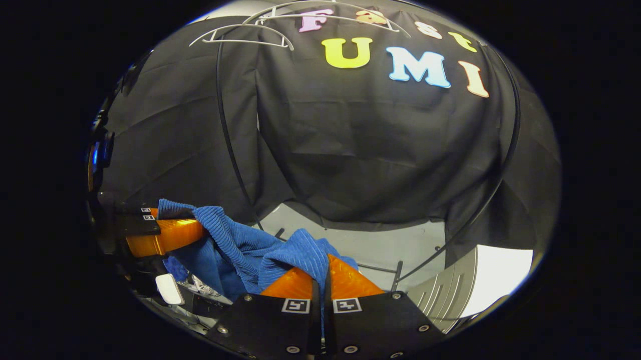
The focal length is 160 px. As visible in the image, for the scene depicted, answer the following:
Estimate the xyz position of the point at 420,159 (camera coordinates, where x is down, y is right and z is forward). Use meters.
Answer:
(-0.142, 0.524, 0.727)

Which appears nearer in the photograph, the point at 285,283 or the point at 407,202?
the point at 285,283

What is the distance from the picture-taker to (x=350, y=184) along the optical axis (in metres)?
0.917

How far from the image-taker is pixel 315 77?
0.690 m

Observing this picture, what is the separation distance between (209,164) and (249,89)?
60.4 cm

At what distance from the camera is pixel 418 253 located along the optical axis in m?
0.777

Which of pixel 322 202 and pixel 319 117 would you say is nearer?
pixel 319 117

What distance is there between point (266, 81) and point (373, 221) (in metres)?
1.264

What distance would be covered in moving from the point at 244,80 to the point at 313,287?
1184 mm

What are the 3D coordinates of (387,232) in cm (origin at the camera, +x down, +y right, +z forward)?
(36.6, 43.1, 94.4)

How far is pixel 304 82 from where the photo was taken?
71.6cm

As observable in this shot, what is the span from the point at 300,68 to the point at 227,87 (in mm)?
455

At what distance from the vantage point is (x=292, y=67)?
68.1 centimetres

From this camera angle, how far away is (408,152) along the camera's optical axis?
2.400ft

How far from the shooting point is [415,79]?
21.39 inches

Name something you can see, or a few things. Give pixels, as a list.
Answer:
- garment (235,245)
- pale ribbed container (451,295)

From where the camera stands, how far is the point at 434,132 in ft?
2.096

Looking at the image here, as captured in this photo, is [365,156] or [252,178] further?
[252,178]
